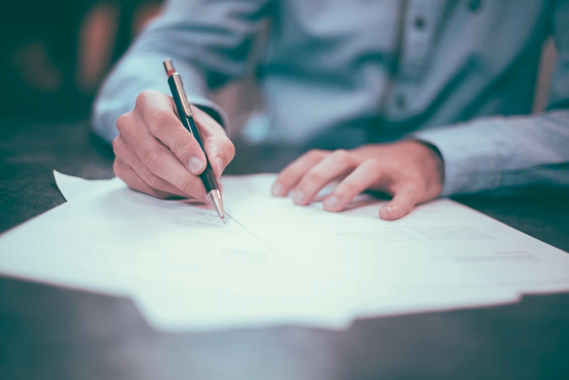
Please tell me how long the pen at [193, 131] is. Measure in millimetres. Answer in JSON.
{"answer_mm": 132}
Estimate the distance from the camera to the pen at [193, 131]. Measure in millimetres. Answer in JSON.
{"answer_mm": 378}
